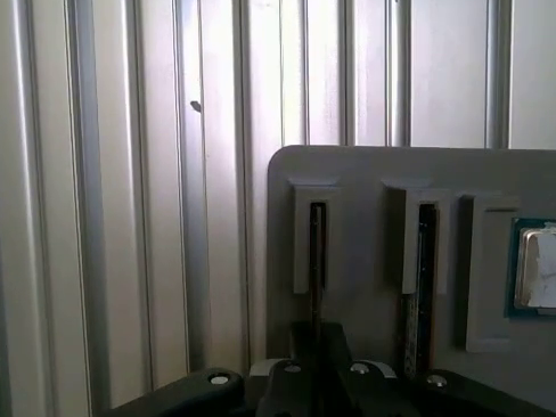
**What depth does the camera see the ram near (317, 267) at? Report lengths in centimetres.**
15 cm

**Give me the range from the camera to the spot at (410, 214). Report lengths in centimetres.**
15 cm

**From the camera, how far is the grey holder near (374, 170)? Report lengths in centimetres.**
17 cm

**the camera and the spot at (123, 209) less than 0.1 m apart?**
Nope

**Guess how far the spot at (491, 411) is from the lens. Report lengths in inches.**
4 in

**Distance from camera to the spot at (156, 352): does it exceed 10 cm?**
Yep

